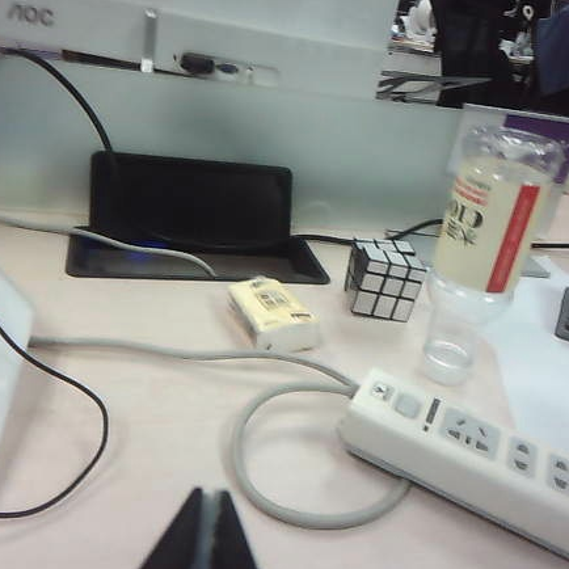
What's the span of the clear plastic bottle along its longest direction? 8 in
